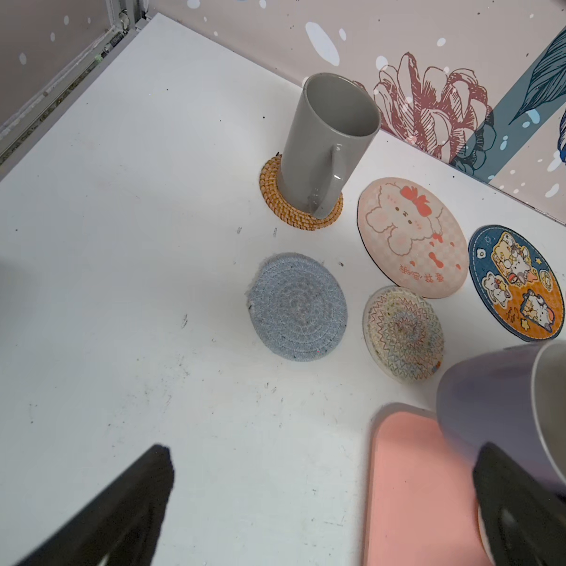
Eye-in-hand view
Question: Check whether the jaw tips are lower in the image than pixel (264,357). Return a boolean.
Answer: True.

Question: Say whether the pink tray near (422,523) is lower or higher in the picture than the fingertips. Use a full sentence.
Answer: In the picture, the pink tray near (422,523) appears lower than the fingertips.

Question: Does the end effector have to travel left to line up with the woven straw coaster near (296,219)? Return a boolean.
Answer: true

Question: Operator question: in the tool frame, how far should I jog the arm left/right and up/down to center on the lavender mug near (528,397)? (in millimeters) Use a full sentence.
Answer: The sideways and vertical offset from the gripper's axis to the lavender mug near (528,397) is 122 mm right and 56 mm down.

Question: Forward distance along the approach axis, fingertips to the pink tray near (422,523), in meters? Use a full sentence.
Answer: Only counting the approach direction, the pink tray near (422,523) is forward of the fingertip plane by 0.099 m.

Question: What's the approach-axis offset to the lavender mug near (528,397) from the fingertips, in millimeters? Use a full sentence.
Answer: The axial distance from the jaws to the lavender mug near (528,397) is 74 mm.

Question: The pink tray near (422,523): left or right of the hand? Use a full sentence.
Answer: The pink tray near (422,523) lies to the gripper's right.

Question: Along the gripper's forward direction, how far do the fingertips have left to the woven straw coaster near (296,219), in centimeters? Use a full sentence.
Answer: Along the gripper's pointing direction, the woven straw coaster near (296,219) lies ahead of the fingertips by 30.0 cm.

